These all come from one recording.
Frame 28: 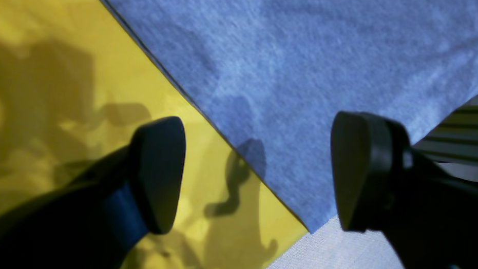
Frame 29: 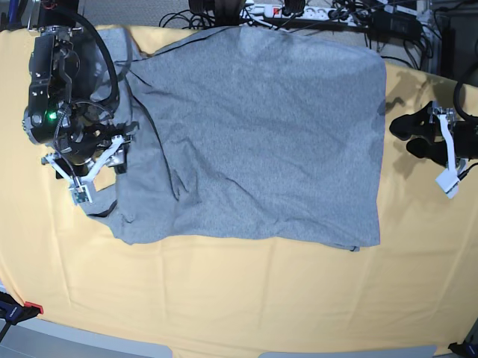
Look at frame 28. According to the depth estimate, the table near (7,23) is 155 mm from the camera.
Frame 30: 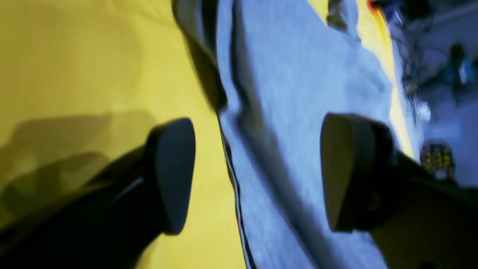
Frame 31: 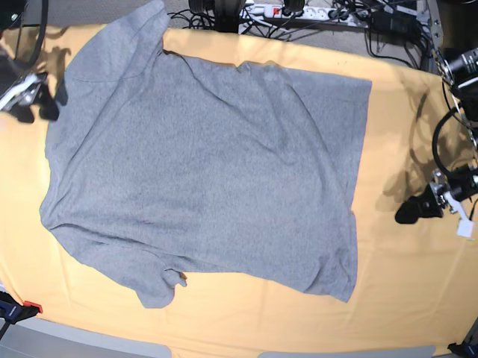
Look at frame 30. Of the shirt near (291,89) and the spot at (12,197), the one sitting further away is the shirt near (291,89).
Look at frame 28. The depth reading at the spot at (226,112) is 193 mm.
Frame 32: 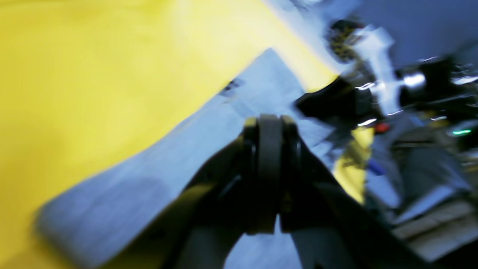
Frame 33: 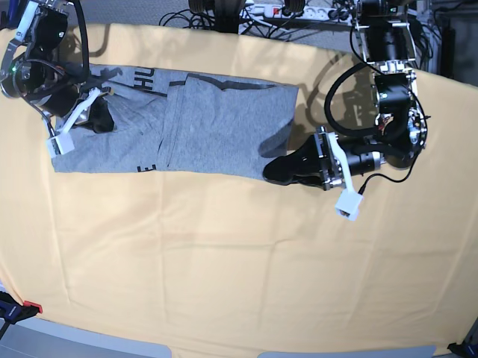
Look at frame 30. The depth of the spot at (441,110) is 1198 mm.
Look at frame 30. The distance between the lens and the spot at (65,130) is 145 mm.
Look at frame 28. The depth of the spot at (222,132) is 193 mm.
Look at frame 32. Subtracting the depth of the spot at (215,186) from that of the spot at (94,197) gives 101 mm.
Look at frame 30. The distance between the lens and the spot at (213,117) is 211 mm.
